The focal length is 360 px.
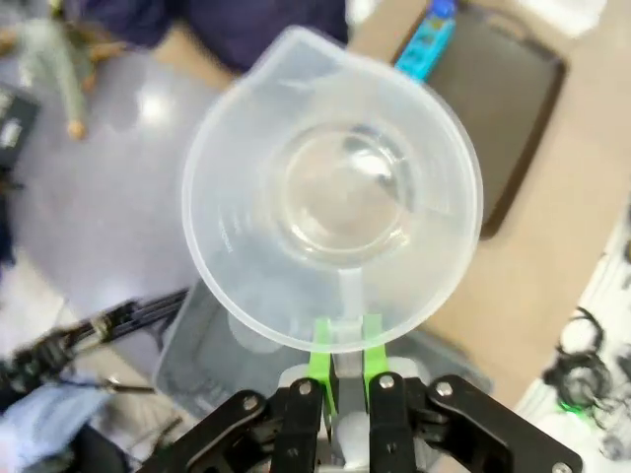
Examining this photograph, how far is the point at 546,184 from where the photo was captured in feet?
1.710

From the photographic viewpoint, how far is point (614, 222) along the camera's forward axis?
496 millimetres

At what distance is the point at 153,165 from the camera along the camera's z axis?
65.67 inches

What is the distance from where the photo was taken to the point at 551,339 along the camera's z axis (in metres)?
0.524

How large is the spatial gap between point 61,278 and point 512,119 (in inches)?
93.15

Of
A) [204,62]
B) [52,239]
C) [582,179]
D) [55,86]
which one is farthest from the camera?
[52,239]

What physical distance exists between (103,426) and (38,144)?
1890 millimetres

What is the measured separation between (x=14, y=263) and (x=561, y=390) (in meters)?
2.993

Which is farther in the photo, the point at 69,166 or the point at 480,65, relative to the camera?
the point at 69,166

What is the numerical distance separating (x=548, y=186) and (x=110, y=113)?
207.8 centimetres

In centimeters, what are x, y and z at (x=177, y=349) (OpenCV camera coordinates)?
(-23.2, 17.9, 54.8)

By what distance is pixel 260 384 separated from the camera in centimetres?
61.0

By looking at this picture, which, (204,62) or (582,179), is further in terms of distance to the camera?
(204,62)

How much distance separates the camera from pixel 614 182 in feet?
1.617

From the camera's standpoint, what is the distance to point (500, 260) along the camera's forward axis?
0.541 meters

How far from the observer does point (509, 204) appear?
0.510m

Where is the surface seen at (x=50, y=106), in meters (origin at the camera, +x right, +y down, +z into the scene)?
(-1.819, -0.921, 1.831)
